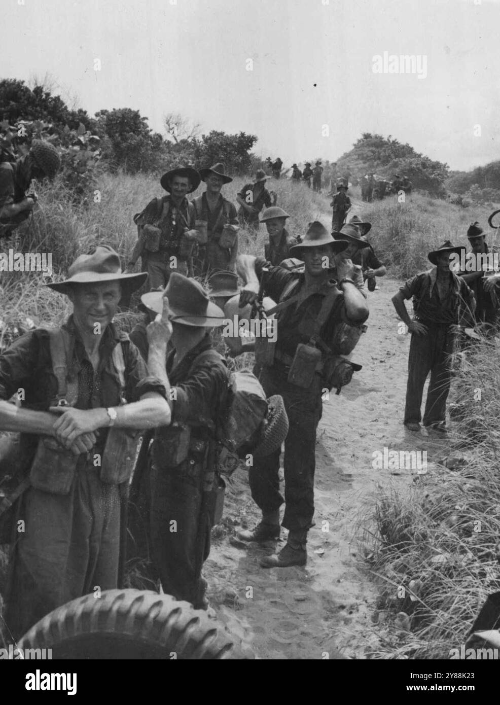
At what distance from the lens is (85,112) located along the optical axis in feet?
38.5

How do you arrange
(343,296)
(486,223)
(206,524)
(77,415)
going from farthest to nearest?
(486,223), (343,296), (206,524), (77,415)

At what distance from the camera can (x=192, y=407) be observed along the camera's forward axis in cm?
341

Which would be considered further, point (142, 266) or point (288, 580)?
point (142, 266)

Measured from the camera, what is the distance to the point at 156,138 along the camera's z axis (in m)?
14.9

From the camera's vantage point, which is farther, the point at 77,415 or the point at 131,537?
the point at 131,537

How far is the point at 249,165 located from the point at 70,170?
12.5 m

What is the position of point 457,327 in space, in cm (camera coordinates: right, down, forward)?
(220, -27, 756)

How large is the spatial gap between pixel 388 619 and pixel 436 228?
14.2m

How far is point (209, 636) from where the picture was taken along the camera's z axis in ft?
7.29

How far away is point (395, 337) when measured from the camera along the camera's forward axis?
38.6 ft

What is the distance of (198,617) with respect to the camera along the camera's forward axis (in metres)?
2.27

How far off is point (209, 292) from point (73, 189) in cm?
370

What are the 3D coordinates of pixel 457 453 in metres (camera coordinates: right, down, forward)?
(1.72, 0.83, 5.93)

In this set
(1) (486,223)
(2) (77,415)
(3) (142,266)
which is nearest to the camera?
(2) (77,415)

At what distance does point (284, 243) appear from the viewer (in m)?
7.94

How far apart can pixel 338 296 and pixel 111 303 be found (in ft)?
7.15

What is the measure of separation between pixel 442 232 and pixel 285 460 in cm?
1267

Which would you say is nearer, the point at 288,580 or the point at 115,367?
the point at 115,367

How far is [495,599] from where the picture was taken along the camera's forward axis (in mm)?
2873

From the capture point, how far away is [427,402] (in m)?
7.81

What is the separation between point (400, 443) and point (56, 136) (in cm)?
524

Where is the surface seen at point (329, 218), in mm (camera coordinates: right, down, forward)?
(2373, -4011, 21375)
